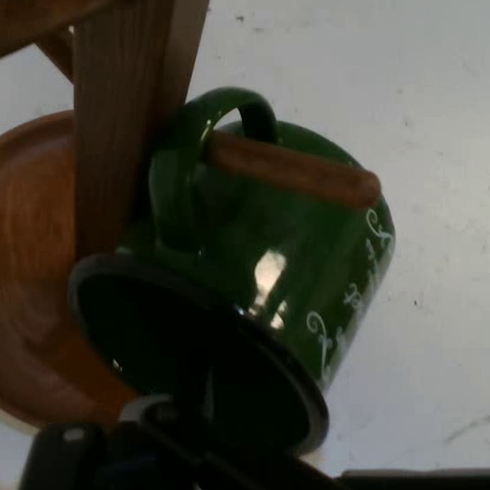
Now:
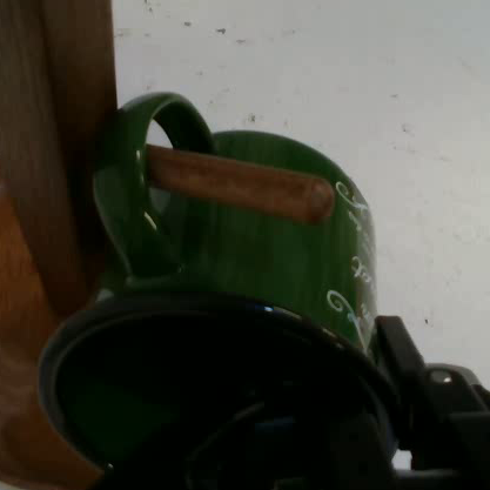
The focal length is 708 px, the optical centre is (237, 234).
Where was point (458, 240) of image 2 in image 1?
[450, 230]
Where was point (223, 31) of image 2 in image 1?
[242, 18]
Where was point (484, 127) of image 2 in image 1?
[481, 126]
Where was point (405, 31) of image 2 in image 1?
[414, 30]
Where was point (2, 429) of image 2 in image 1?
[26, 374]
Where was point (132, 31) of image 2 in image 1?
hidden
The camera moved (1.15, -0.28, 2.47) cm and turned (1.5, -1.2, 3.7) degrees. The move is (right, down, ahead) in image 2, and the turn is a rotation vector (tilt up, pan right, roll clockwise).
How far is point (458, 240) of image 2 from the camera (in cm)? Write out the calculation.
In image 1: (450, 230)
Lens distortion: small
Without the rotation = (450, 230) rotated by (-1.5, 1.2, -3.7) degrees = (466, 234)
Parallax in x = 466 - 458 = 8 px, too small to triangulate
Depth ≈ 34.5 cm
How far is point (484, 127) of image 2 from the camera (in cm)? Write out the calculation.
In image 1: (481, 126)
Lens distortion: small
Without the rotation = (481, 126) rotated by (-1.5, 1.2, -3.7) degrees = (490, 128)
Parallax in x = 490 - 484 = 6 px, too small to triangulate
Depth ≈ 37.6 cm
